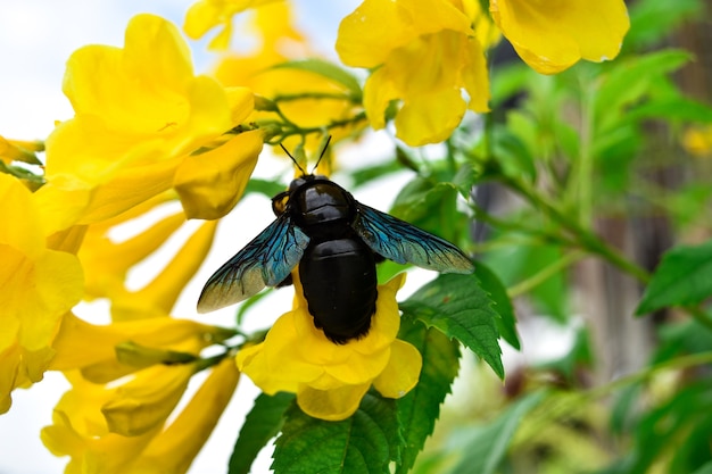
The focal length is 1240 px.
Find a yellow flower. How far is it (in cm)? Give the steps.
Location: (142, 131)
Opposite edges: (38, 192), (242, 88)
Apparent span = √((242 − 38)² + (192 − 88)²) = 229 px
Real span ≈ 4.3 cm
Depth = focal length × real span / apparent span = 1240 × 4.3 / 229 = 23.3 cm
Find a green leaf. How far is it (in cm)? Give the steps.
Location: (460, 314)
Opposite edges: (424, 285), (503, 367)
Apparent span = √((503 − 424)² + (367 − 285)²) = 114 px
Real span ≈ 2.2 cm
Depth = focal length × real span / apparent span = 1240 × 2.2 / 114 = 23.9 cm
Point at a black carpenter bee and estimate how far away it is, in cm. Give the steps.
Location: (328, 255)
Opposite edges: (205, 284), (457, 248)
Apparent span = √((457 − 205)² + (284 − 248)²) = 255 px
Real span ≈ 4.9 cm
Depth = focal length × real span / apparent span = 1240 × 4.9 / 255 = 23.8 cm
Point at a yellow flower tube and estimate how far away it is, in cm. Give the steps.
Location: (333, 363)
Opposite edges: (240, 367), (417, 351)
Apparent span = √((417 − 240)² + (367 − 351)²) = 178 px
Real span ≈ 3.5 cm
Depth = focal length × real span / apparent span = 1240 × 3.5 / 178 = 24.4 cm
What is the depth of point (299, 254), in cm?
23.8
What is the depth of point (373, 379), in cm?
24.2
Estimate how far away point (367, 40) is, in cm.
24.9
